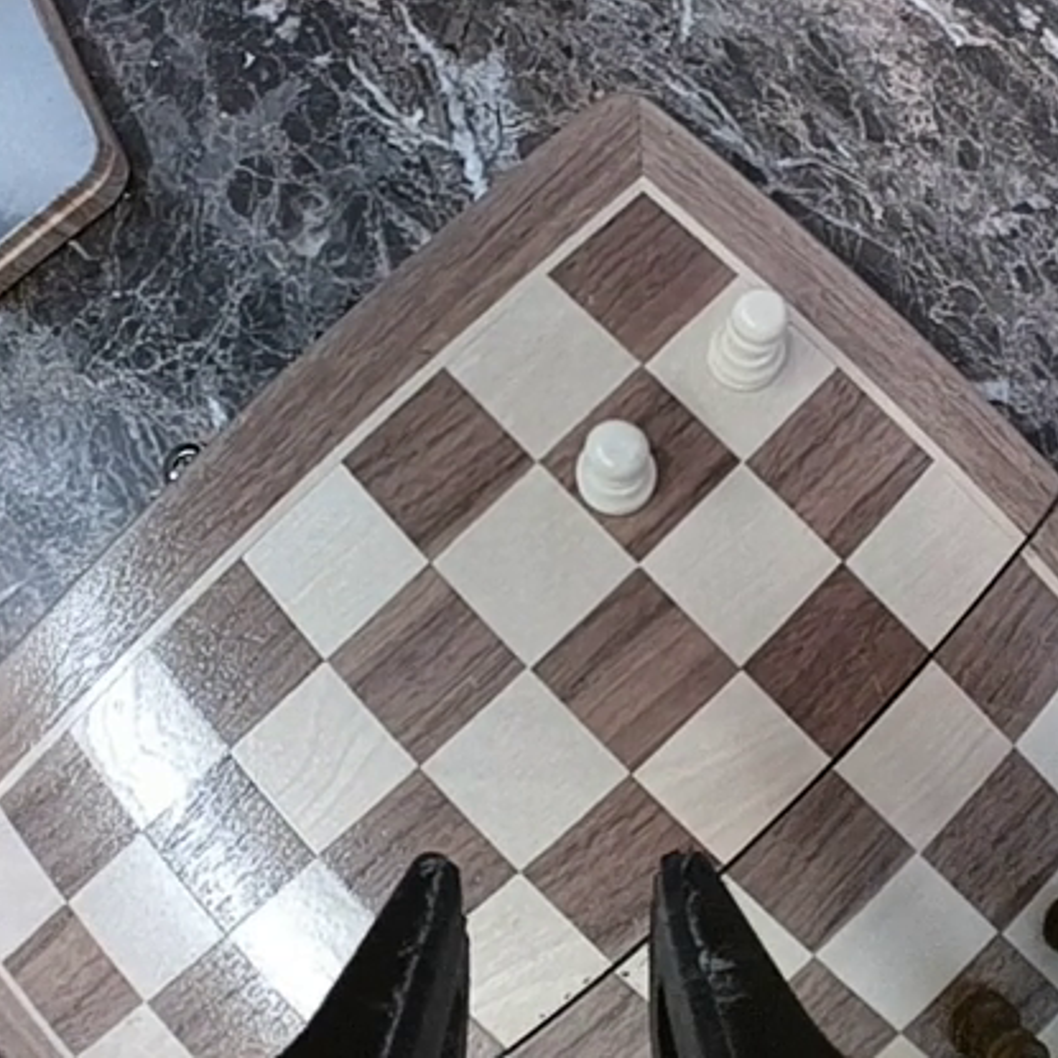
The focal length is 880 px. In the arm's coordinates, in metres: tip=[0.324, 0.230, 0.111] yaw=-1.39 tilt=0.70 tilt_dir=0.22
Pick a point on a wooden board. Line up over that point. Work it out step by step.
Wooden board: at (531, 574)
Going straight down, the gripper lands at: (572, 799)
Error right in the image ≈ -0.008 m
Error up in the image ≈ 0.046 m
Image right, in the arm's axes = (cos(yaw), sin(yaw)) = (cos(-1.39), sin(-1.39)) = (0.180, -0.984)
Image up, in the arm's axes = (-sin(yaw), cos(yaw)) = (0.984, 0.180)
Move = error right * image right + error up * image up = -0.008 * (0.180, -0.984) + 0.046 * (0.984, 0.180) = (0.044, 0.016) m
Goal = tip + move = (0.324, 0.230) + (0.044, 0.016) = (0.368, 0.246) m
Length of the move = sqrt(0.044^2 + 0.016^2) = 0.047 m
Lined up already (within 0.02 m)? 0.047 >= 0.02, so no
